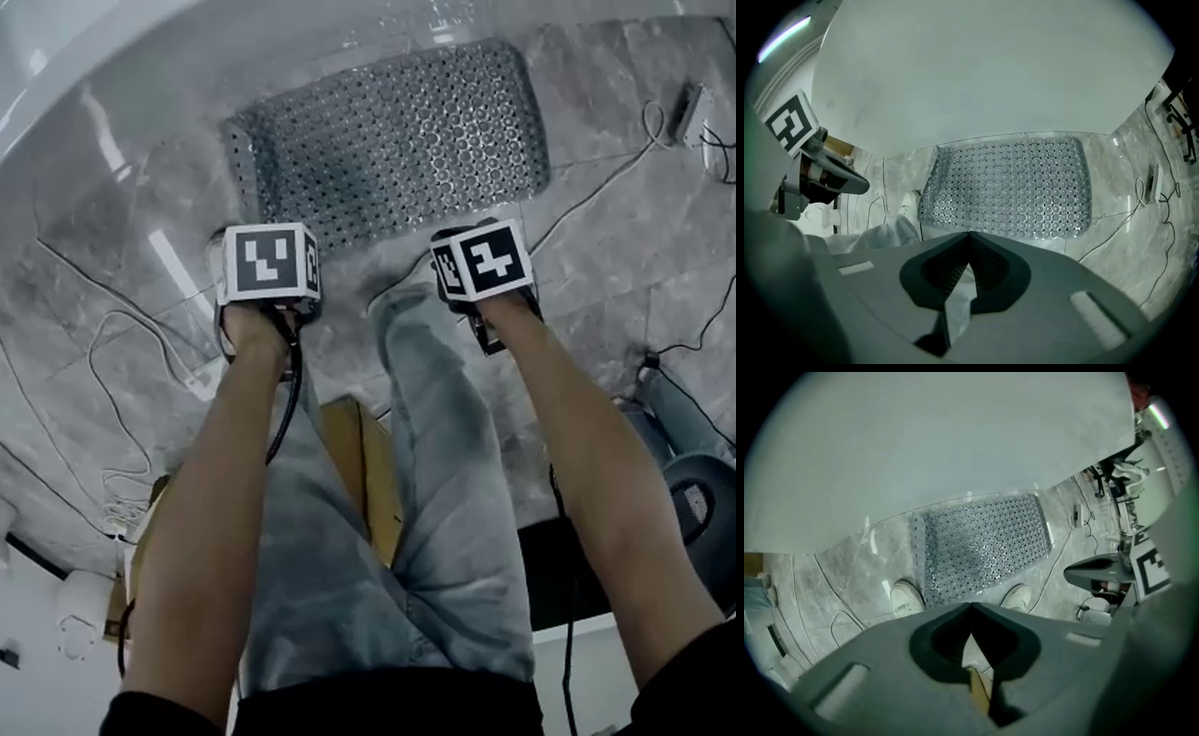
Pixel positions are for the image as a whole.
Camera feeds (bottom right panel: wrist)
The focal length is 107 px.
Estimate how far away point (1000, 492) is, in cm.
46.6
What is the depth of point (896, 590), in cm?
30.4
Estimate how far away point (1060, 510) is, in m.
0.591
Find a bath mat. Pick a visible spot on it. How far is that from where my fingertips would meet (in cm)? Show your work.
Where the fingertips would meet: pixel (978, 601), depth ≈ 11.0 cm
Bath mat: pixel (982, 546), depth ≈ 43.0 cm
Forward = object depth - fingertip depth = 43.0 - 11.0 = 32.0 cm
Right of the fingertips ≈ 3.7 cm
Down from the fingertips ≈ -7.4 cm
Distance = sqrt(forward^2 + right^2 + down^2) = sqrt(32.0^2 + 3.7^2 + (-7.4)^2) = 33.1 cm
